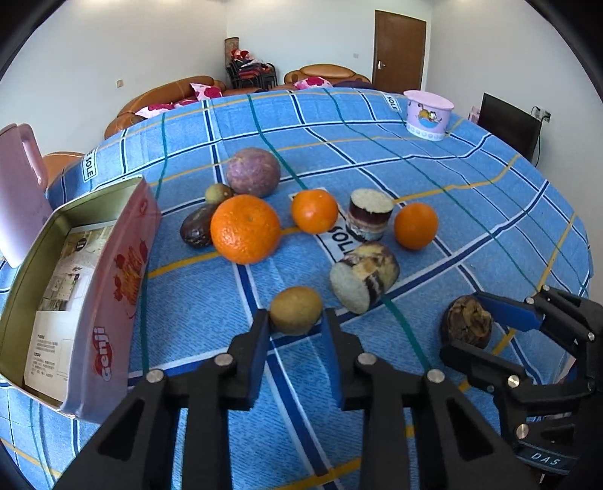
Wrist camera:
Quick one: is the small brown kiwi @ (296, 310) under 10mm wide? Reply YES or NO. NO
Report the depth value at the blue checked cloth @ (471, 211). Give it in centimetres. 19.9cm
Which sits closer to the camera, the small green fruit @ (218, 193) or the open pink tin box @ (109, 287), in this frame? the open pink tin box
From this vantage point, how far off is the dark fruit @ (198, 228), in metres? 0.154m
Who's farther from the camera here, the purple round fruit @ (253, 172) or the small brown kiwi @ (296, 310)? the purple round fruit
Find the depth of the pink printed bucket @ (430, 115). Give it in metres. 0.315m
